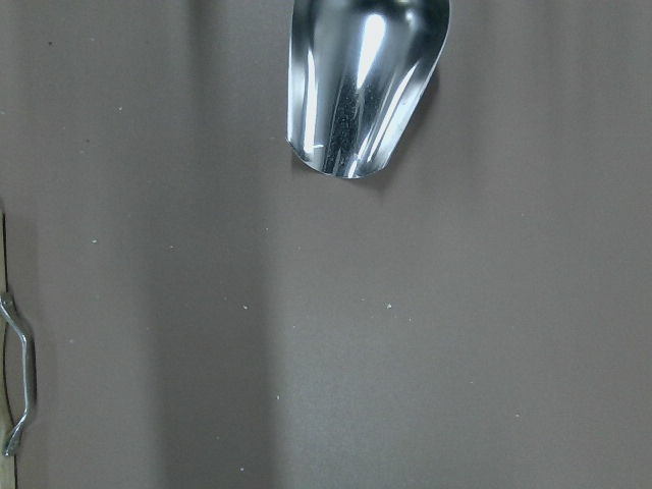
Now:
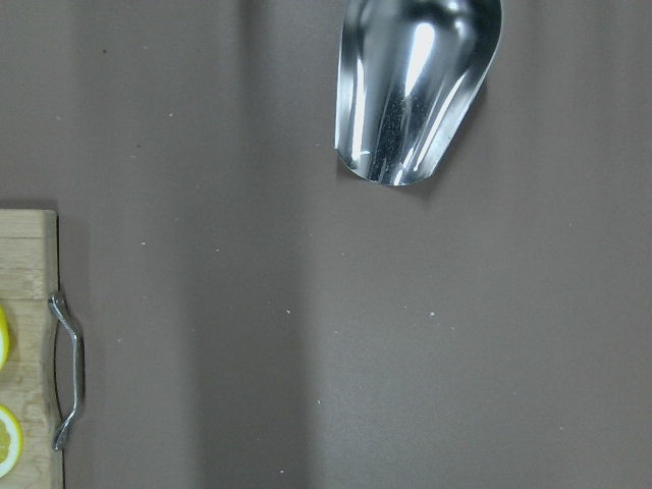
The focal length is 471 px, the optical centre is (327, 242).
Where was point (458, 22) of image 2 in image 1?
[409, 14]
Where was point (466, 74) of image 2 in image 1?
[416, 65]
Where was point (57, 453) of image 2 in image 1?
[8, 460]
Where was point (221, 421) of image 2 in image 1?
[179, 420]
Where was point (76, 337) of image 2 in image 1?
[26, 339]
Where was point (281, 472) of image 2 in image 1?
[242, 469]
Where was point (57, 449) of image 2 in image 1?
[8, 455]
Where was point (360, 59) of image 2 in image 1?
[310, 51]
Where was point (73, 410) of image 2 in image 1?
[25, 414]
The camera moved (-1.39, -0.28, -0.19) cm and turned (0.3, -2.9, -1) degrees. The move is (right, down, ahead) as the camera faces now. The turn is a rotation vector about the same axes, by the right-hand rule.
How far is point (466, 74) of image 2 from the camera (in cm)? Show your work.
In image 1: (416, 65)
Lens distortion: small
Without the rotation = (416, 65) rotated by (-0.3, 2.9, 1) degrees = (444, 68)
Disparity in x = 444 - 466 = -22 px
Pixels from centre = 444 - 327 = 117 px
Depth = (focal length * move right - pixels from centre * move ahead) / disparity = (471 * (-1.39) - 117 * (-0.19)) / (-22) = (-654.69 - (-22.23)) / (-22) = -632.46 / (-22) = 28.7 cm
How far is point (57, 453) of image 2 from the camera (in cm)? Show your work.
In image 1: (8, 460)
Lens distortion: small
Without the rotation = (8, 460) rotated by (-0.3, 2.9, 1) degrees = (37, 451)
Disparity in x = 37 - 57 = -20 px
Pixels from centre = 37 - 327 = -290 px
Depth = (focal length * move right - pixels from centre * move ahead) / disparity = (471 * (-1.39) - (-290) * (-0.19)) / (-20) = (-654.69 - 55.1) / (-20) = -709.79 / (-20) = 35.5 cm
